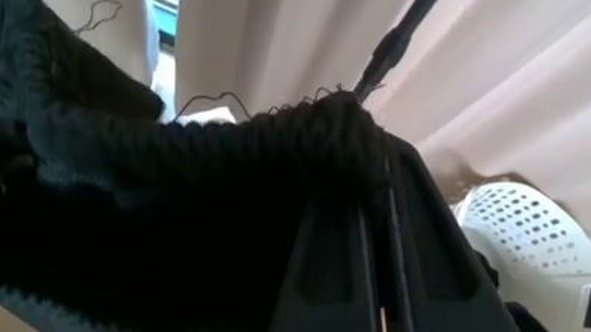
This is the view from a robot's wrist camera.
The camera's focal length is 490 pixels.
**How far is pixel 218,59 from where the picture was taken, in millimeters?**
1114 mm.

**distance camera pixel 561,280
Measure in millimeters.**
1199 mm.

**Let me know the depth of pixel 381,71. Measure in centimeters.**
59.9 cm.

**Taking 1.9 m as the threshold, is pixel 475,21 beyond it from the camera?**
No.

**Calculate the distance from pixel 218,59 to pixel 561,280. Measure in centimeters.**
100.4 cm.

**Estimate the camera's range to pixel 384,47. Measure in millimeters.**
568 mm.

